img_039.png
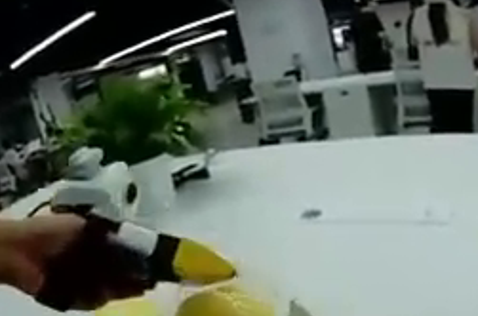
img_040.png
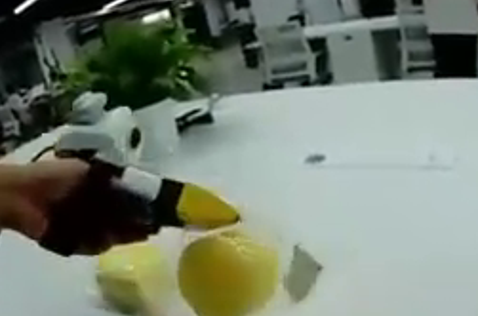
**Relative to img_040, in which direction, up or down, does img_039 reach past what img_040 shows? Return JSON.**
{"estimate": "up"}

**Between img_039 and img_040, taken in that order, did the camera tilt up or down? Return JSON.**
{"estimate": "down"}

